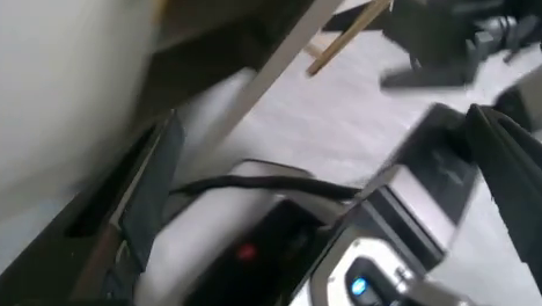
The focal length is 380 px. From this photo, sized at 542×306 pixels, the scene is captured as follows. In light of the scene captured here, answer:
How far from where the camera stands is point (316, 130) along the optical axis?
3.325 feet

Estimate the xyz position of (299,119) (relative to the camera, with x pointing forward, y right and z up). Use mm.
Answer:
(996, 78, 89)

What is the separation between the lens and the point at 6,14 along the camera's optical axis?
0.237 m

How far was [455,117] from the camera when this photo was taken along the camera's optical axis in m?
0.664

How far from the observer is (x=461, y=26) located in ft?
1.063

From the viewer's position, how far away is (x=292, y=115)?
0.989m

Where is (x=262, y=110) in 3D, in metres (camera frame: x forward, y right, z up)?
(0.957, -0.019, 0.108)

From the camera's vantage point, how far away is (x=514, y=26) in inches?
12.79

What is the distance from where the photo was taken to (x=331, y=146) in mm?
1027

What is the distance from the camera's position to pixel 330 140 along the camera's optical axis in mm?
1027

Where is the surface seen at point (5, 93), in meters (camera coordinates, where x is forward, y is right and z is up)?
(0.310, -0.210, 0.048)

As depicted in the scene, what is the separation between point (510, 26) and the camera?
1.066ft
